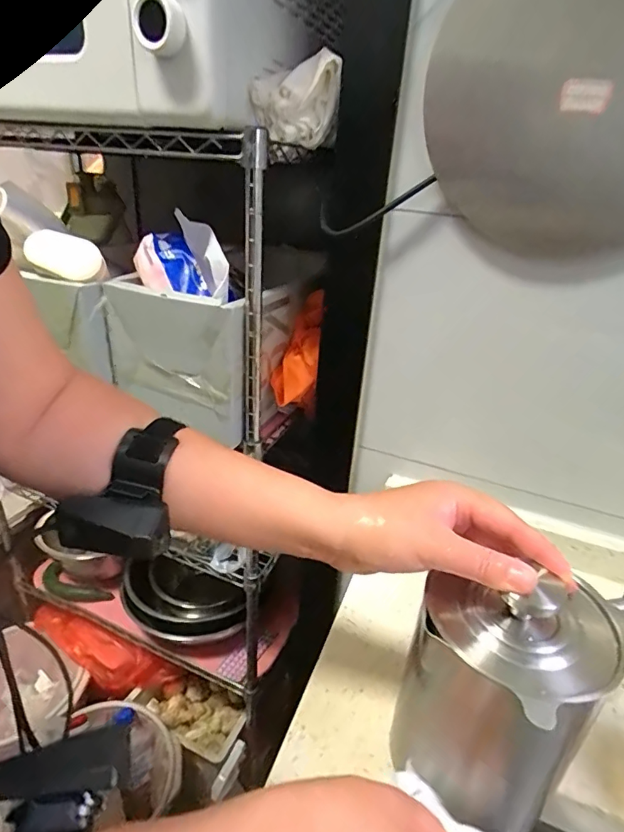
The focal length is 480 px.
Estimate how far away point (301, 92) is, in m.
0.465
